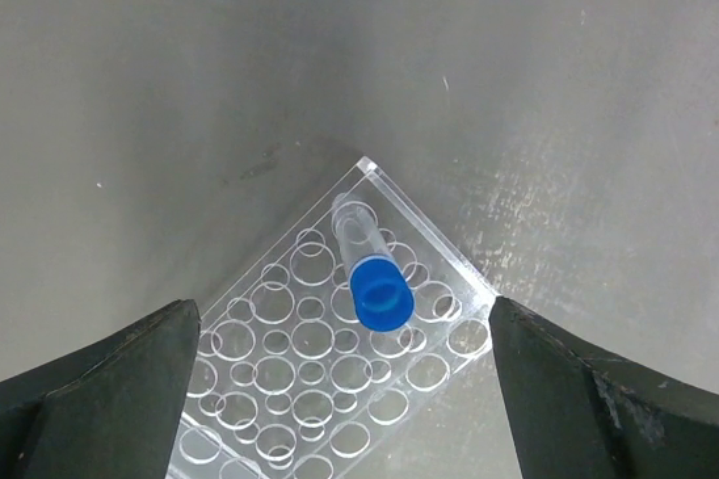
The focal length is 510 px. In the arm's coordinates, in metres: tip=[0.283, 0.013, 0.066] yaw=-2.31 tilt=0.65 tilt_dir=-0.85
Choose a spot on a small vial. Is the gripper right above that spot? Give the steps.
Small vial: pixel (382, 298)
Where the gripper would land: (331, 267)
Gap right in the picture ≈ 0.006 m
Gap up in the picture ≈ 0.016 m, after correcting for the viewing angle (in raw pixels, the point is below the landing spot)
Picture right, in the arm's axes = (cos(yaw), sin(yaw)) = (cos(-2.31), sin(-2.31)) = (-0.674, -0.739)
Picture up, in the arm's axes = (-sin(yaw), cos(yaw)) = (0.739, -0.674)
Move = gap right × picture right + gap up × picture up = 0.006 × (-0.674, -0.739) + 0.016 × (0.739, -0.674) = (0.008, -0.015) m
Goal = tip + move = (0.283, 0.013) + (0.008, -0.015) = (0.291, -0.002) m
Distance to move = √(0.008² + (-0.015)²) = 0.017 m
Lined up (within 0.02 m)? 0.017 < 0.02, so yes
